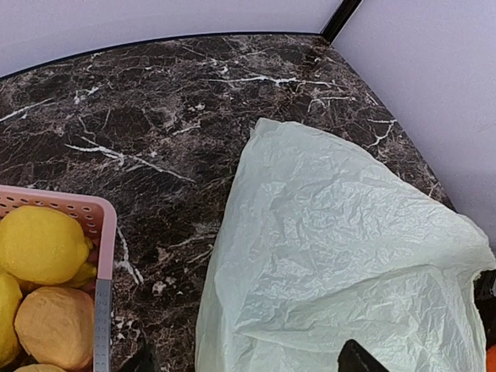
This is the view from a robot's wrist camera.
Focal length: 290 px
1. Suppose the brown oval toy fruit at [54, 315] gets nudged to the left in the picture; would it end up more centred?
no
2. Which image half, right or left, should the arm drop a lid in so it shares a side with the brown oval toy fruit at [54, 315]?
left
3. Were the photo reflected across its vertical midline, where would the pink basket at [94, 212] end up, right or left?
right
4. If the image is split into two equal columns numbered 0 and 1 from the right, which holds the pink basket at [94, 212], column 0 or column 1?
column 1
